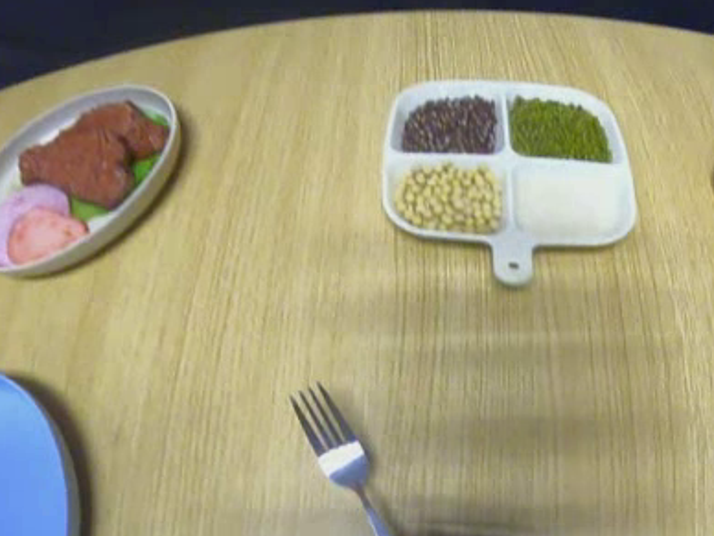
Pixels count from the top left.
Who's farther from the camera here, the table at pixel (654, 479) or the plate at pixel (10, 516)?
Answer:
Comparing the plate at pixel (10, 516) and the table at pixel (654, 479), the more distant object is the plate.
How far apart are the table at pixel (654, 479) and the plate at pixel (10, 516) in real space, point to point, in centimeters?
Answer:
Taking depth into account, the table at pixel (654, 479) and the plate at pixel (10, 516) are 37.3 centimeters apart.
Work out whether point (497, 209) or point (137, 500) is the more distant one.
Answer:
As for point (497, 209) and point (137, 500), the farther away is point (497, 209).
